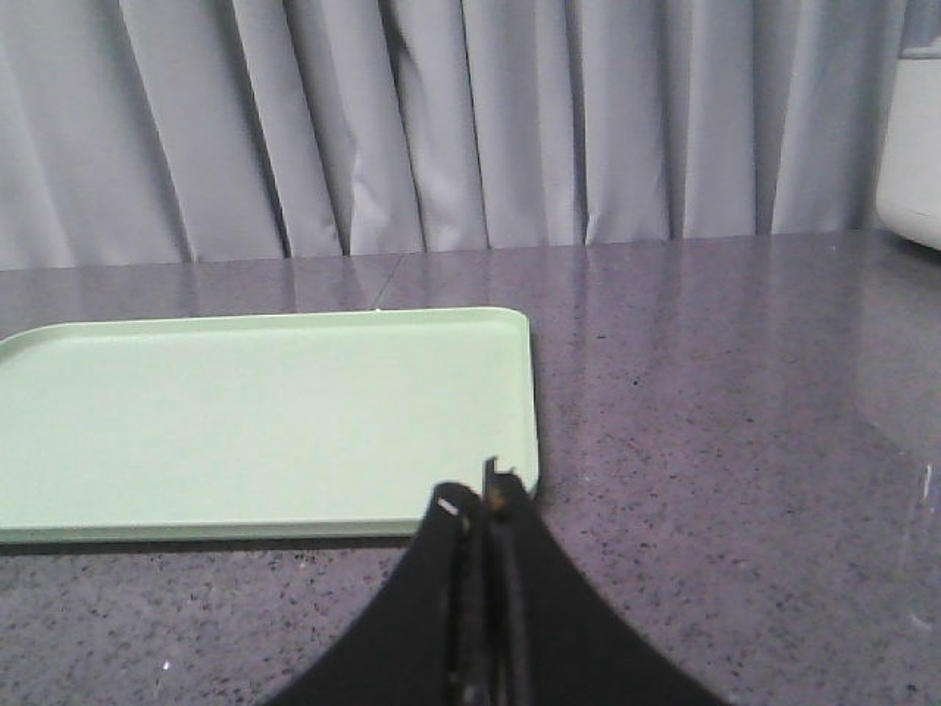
Gripper needs to go left or right to reach the tray at (296, 425)? Tell me briefly.
Should be left.
How far does the TCP still need to travel forward to reach the level of the tray at (296, 425)? Tell me briefly.
Roughly 0.249 meters.
